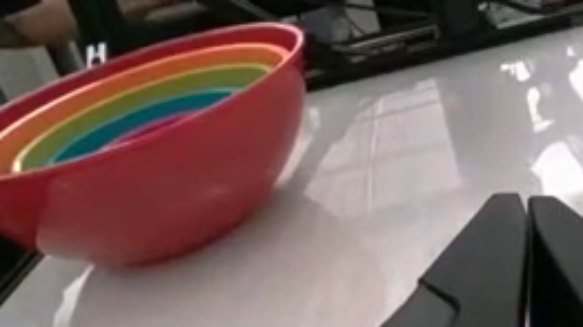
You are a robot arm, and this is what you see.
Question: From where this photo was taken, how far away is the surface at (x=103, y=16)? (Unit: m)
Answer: 0.794 meters.

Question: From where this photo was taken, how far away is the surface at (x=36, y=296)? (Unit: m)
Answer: 0.546 meters.

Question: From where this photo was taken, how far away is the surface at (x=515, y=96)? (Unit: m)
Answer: 0.585 meters.

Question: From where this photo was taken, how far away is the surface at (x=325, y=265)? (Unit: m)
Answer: 0.451 meters.

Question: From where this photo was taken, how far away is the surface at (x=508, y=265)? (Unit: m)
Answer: 0.077 meters.

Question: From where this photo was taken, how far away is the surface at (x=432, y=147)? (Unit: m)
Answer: 0.549 meters.

